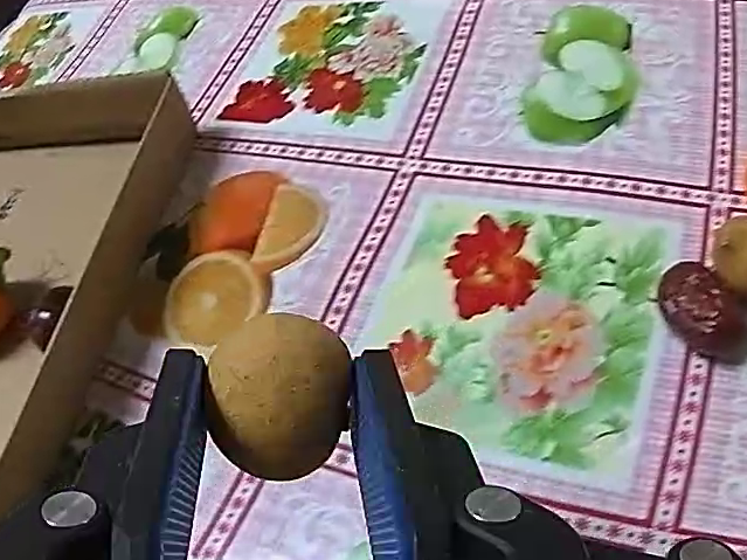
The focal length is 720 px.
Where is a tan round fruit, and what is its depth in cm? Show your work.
Pixel: (276, 371)
Opposite edges: (276, 480), (280, 314)
Span in pixels = √((280 − 276)² + (480 − 314)²) = 166 px
Physical span ≈ 2.8 cm
Depth = focal length × physical span / span in pixels = 720 × 2.8 / 166 = 12.1 cm
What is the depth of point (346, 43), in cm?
35.4
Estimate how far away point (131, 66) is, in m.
0.42
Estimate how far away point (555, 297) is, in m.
0.22
